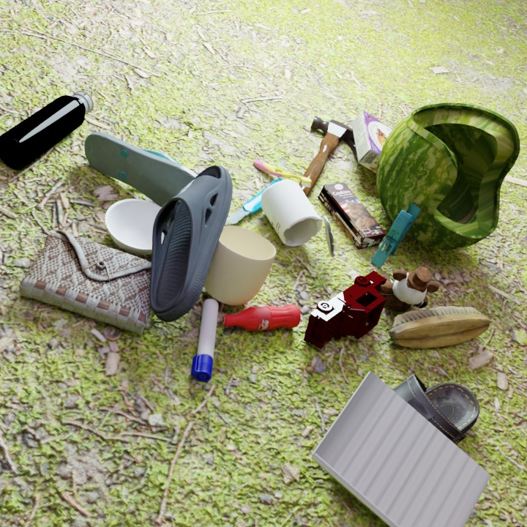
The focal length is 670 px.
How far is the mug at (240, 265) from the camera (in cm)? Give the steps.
Edges: (253, 231), (226, 304)
Physical size across the line of sight: about 11.8 cm
Size in pixels = sqrt((253 - 226)^2 + (304 - 231)^2) = 78 px
Depth = focal length * physical size / size in pixels = 670 * 11.8 / 78 = 101.4 cm
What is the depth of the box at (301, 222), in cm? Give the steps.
Edges: (273, 184), (332, 256)
Physical size across the line of sight: about 15.8 cm
Size in pixels = sqrt((332 - 273)^2 + (256 - 184)^2) = 93 px
Depth = focal length * physical size / size in pixels = 670 * 15.8 / 93 = 113.8 cm
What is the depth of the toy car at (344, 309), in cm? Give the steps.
Edges: (305, 335), (385, 280)
Physical size across the line of sight: about 15.2 cm
Size in pixels = sqrt((385 - 305)^2 + (335 - 280)^2) = 97 px
Depth = focal length * physical size / size in pixels = 670 * 15.2 / 97 = 105.0 cm
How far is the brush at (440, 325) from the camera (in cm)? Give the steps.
Edges: (389, 335), (490, 320)
Physical size across the line of sight: about 16.5 cm
Size in pixels = sqrt((490 - 389)^2 + (335 - 320)^2) = 102 px
Depth = focal length * physical size / size in pixels = 670 * 16.5 / 102 = 108.4 cm
